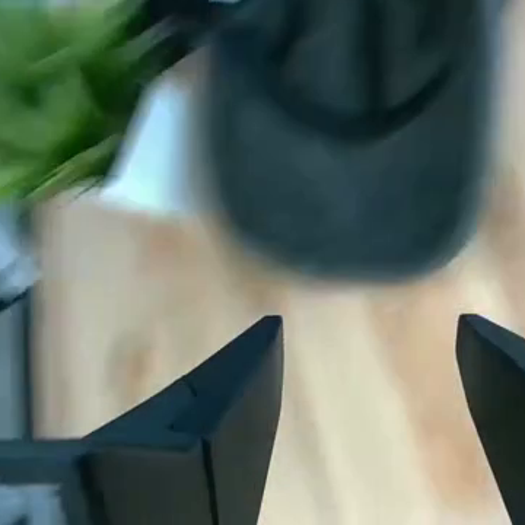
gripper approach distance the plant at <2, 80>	10.8 cm
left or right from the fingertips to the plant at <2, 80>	left
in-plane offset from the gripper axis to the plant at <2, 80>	left by 14.5 cm and up by 5.8 cm
